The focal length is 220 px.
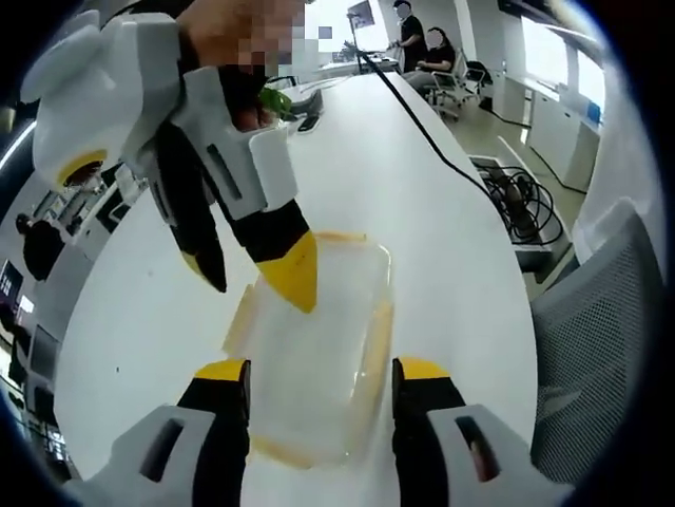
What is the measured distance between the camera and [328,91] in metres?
0.91

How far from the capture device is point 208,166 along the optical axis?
72 mm

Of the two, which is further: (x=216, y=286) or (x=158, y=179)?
(x=216, y=286)

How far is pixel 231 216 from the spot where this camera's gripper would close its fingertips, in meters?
0.09

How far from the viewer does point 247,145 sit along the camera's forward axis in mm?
65

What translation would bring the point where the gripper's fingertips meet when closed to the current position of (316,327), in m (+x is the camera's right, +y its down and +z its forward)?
(-0.013, 0.024, 0.099)

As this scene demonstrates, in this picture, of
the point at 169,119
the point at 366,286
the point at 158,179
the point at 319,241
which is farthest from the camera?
the point at 319,241

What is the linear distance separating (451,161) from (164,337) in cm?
57.5

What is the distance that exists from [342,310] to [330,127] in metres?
0.52

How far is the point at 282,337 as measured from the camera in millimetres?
223

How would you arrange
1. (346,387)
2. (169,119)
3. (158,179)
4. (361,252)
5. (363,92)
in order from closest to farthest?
(169,119) < (158,179) < (346,387) < (361,252) < (363,92)

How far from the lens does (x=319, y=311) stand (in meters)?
0.23

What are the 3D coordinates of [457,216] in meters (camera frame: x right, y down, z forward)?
(0.172, -0.055, 0.271)

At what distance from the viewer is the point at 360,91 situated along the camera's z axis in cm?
79.9

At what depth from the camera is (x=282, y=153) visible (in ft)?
0.24

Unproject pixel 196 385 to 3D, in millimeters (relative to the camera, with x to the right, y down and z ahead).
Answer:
(-55, 53, 68)

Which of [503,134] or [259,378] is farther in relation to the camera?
[503,134]

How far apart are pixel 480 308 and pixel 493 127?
9.769 feet

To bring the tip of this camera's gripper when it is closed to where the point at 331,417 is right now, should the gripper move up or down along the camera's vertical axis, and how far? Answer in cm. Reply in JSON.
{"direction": "down", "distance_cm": 9.5}

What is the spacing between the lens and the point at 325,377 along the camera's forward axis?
0.19 metres

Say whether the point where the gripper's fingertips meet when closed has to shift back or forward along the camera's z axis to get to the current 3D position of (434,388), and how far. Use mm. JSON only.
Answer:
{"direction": "back", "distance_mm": 51}

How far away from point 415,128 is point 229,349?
58.0 centimetres

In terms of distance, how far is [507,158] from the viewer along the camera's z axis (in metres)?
0.41

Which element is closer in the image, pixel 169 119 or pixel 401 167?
pixel 169 119

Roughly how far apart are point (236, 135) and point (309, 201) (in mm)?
295

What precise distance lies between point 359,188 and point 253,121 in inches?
11.39

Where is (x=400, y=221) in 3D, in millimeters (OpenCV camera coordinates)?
(91, -46, 286)
